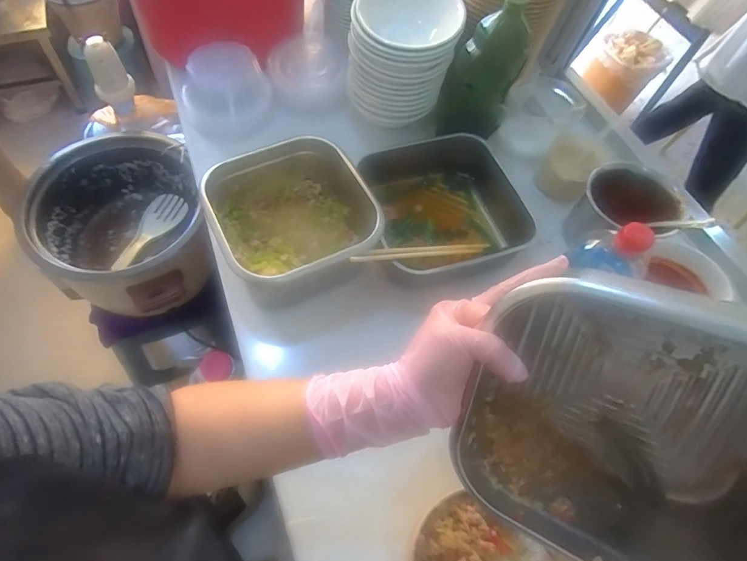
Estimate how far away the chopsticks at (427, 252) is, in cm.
52.3
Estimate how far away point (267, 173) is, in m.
0.484
